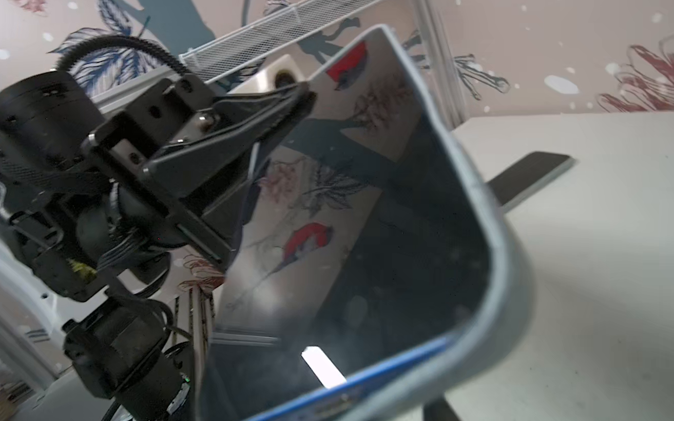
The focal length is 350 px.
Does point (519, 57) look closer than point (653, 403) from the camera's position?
No

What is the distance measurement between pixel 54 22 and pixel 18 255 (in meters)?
0.51

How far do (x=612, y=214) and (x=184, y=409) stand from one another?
0.53 metres

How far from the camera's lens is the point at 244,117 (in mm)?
185

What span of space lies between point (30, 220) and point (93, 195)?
6.5 centimetres

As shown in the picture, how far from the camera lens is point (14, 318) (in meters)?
0.61

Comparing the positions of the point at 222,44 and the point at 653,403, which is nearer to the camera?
the point at 653,403

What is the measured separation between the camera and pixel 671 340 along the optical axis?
249mm

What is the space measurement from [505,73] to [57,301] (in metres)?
0.81

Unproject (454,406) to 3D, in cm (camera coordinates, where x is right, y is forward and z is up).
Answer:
(9.7, 28.2, -15.1)

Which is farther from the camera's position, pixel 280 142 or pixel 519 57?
pixel 519 57

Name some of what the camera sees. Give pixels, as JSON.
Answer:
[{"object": "pale grey phone case", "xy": [510, 292]}]

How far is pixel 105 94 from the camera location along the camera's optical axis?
0.60m

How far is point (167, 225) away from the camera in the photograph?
190mm

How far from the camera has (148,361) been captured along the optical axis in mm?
403

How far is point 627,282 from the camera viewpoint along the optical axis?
0.30m

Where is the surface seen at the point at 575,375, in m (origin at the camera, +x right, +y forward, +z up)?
(0.183, 0.259, -0.118)

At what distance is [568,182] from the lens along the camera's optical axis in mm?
458
